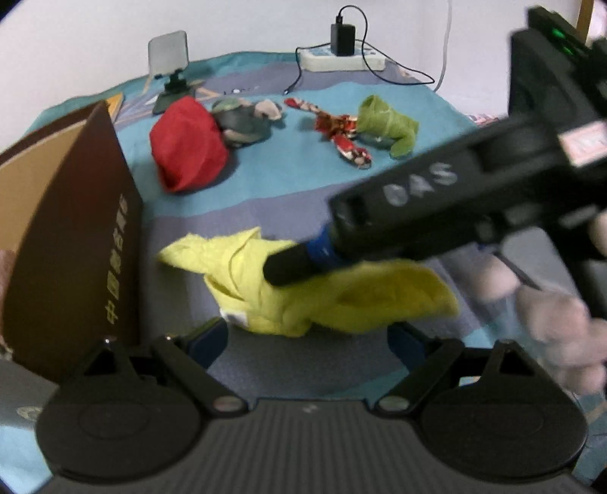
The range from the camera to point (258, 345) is 16.2 cm.
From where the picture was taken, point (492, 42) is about 54.4 cm away.
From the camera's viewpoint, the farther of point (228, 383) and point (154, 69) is point (154, 69).
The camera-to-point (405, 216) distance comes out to 8.1 cm.
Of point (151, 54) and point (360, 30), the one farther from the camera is point (360, 30).
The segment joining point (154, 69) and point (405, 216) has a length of 48.8 cm.
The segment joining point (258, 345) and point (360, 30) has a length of 66.4 cm.
